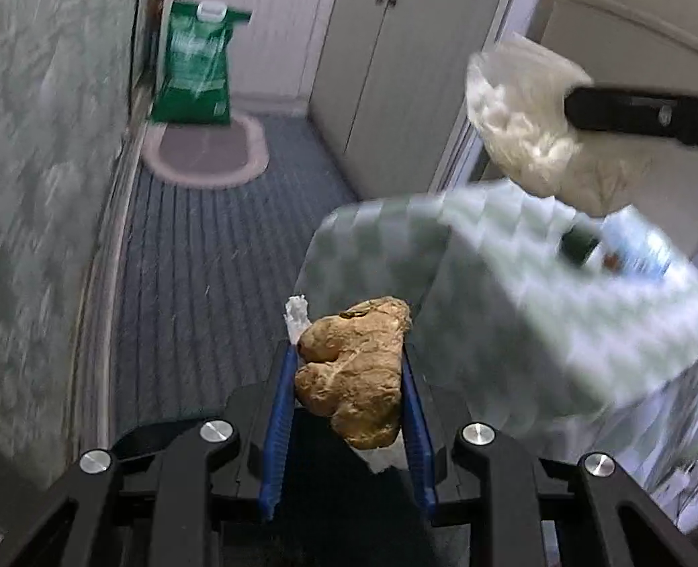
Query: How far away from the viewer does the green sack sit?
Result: About 1.122 metres.
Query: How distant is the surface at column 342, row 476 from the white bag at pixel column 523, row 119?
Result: About 0.344 metres.
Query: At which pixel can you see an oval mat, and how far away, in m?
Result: column 208, row 151, 1.130 metres
